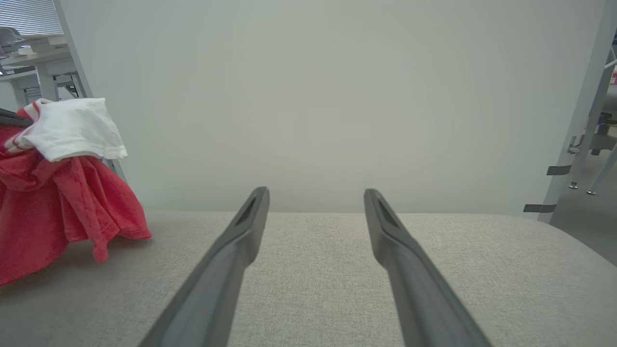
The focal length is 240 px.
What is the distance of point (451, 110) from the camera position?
475 millimetres

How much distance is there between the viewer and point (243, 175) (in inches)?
25.85

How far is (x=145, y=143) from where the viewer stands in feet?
2.27

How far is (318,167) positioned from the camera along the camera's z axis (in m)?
0.59

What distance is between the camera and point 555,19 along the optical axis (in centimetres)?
37.6

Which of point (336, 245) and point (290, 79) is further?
point (290, 79)

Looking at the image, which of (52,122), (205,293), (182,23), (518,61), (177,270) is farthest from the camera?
(182,23)

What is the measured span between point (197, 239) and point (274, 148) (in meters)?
0.30

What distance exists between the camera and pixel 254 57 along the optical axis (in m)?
0.52

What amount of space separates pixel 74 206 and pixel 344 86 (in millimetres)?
480

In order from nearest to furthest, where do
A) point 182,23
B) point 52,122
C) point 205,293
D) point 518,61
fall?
point 205,293 → point 52,122 → point 518,61 → point 182,23

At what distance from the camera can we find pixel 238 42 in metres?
0.52

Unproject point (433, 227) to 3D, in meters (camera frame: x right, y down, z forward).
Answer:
(0.200, 0.087, 0.370)

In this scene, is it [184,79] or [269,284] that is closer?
[269,284]

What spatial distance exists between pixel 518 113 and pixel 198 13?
0.70 m

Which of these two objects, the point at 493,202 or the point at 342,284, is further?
the point at 493,202

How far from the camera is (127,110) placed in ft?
2.16

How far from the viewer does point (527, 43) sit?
0.40 m

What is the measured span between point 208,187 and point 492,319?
683 millimetres

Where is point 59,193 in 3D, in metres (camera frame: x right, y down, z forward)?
(-0.299, 0.026, 0.272)

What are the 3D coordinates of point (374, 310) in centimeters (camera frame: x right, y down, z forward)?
(6.8, 13.8, 23.4)

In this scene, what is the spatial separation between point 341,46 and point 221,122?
1.123 feet

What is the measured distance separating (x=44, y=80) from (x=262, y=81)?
1.03 m
